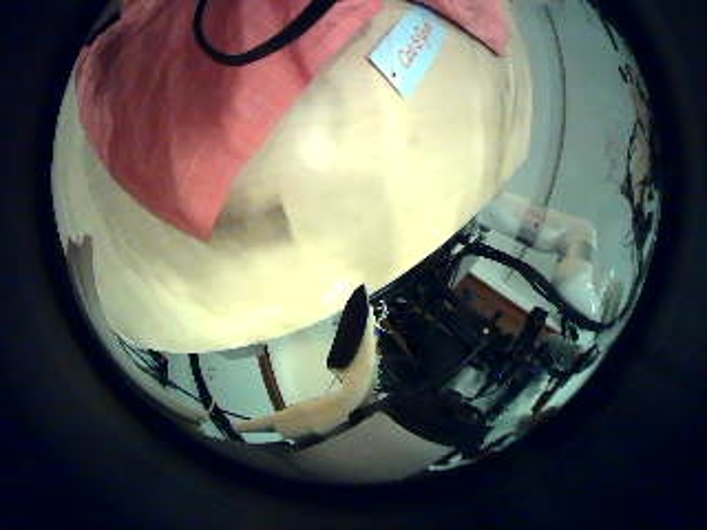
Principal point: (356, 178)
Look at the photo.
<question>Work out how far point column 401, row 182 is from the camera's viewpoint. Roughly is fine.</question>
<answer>I'd say 129 mm.</answer>
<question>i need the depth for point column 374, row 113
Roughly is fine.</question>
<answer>I'd estimate 100 mm.</answer>
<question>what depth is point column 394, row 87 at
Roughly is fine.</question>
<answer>Close to 101 mm.</answer>
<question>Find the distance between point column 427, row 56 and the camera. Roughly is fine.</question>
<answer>I'd say 105 mm.</answer>
